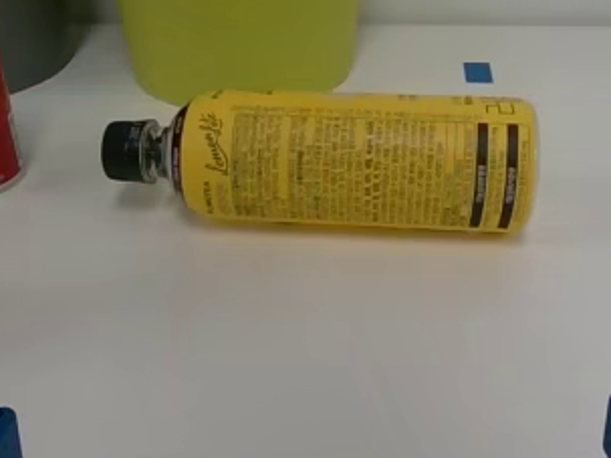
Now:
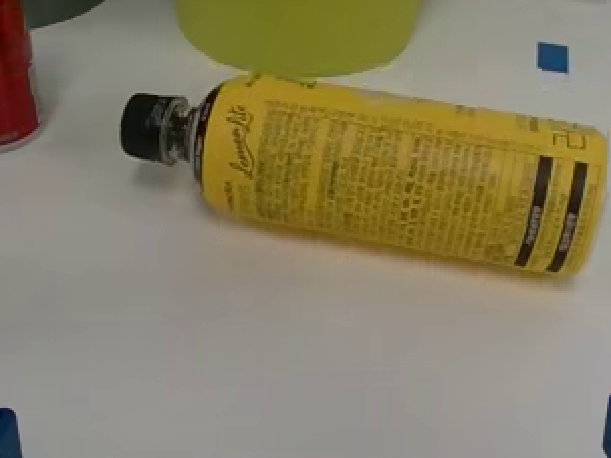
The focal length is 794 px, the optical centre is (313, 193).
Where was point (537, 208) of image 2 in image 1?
[481, 167]
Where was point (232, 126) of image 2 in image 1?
[205, 132]
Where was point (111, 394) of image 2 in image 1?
[124, 372]
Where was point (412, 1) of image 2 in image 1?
[346, 32]
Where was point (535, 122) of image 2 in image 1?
[468, 98]
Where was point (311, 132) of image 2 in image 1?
[276, 127]
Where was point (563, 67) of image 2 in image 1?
[488, 79]
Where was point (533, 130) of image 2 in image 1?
[468, 104]
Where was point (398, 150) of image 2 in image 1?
[354, 133]
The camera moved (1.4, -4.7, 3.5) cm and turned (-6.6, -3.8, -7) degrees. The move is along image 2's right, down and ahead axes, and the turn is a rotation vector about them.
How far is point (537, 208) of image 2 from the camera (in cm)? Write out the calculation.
Same point in image 1: (481, 167)
Lens distortion: small
Corrected for the turn = (481, 167) rotated by (6.6, 3.8, 7) degrees = (546, 98)
Shift in y = 98 - 208 = -110 px
Pixels from centre = 98 - 193 = -95 px
Depth = (focal length · move down - pixels from centre · move ahead) / shift = (794 · (-4.7) - (-95) · 3.5) / (-110) = (-3731.8 - (-332.5)) / (-110) = -3399.3 / (-110) = 30.9 cm
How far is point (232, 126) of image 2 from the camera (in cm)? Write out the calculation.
Same point in image 1: (205, 132)
Lens distortion: small
Corrected for the turn = (205, 132) rotated by (6.6, 3.8, 7) degrees = (271, 30)
Shift in y = 30 - 126 = -96 px
Pixels from centre = 30 - 193 = -163 px
Depth = (focal length · move down - pixels from centre · move ahead) / shift = (794 · (-4.7) - (-163) · 3.5) / (-96) = (-3731.8 - (-570.5)) / (-96) = -3161.3 / (-96) = 32.9 cm
